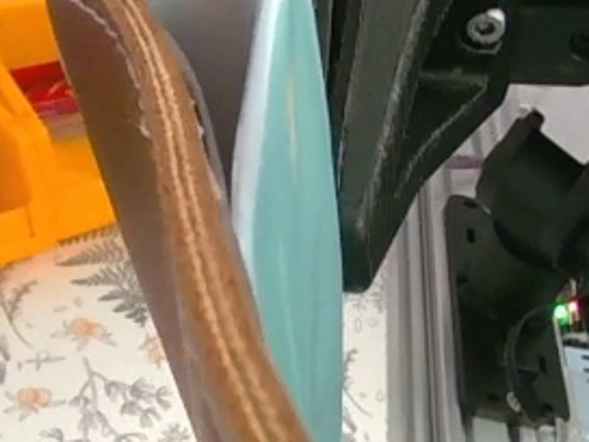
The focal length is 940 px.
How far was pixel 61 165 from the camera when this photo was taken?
0.62 metres

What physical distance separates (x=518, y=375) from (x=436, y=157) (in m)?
0.47

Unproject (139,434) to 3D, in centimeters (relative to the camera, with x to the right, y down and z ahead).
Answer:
(-8.5, 11.7, 51.6)

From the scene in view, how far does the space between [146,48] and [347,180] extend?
0.04m

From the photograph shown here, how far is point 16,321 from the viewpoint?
55.0cm

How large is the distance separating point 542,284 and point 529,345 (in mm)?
44

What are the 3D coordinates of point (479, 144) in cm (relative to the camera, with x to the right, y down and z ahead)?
(15.7, -6.5, 79.6)

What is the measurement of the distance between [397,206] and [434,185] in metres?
0.61

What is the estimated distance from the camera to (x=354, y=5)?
132 millimetres

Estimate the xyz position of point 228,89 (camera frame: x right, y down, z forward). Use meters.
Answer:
(-0.007, -0.014, 0.097)

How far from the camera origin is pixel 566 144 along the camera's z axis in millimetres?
544

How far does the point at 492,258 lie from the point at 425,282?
0.06 metres

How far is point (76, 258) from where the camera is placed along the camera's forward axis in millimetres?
597

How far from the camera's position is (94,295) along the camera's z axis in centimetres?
57.9

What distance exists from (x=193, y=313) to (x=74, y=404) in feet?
1.52

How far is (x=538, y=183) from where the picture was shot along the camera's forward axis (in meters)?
0.56

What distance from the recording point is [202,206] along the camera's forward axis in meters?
0.08

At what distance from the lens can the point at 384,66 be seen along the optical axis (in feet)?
0.41
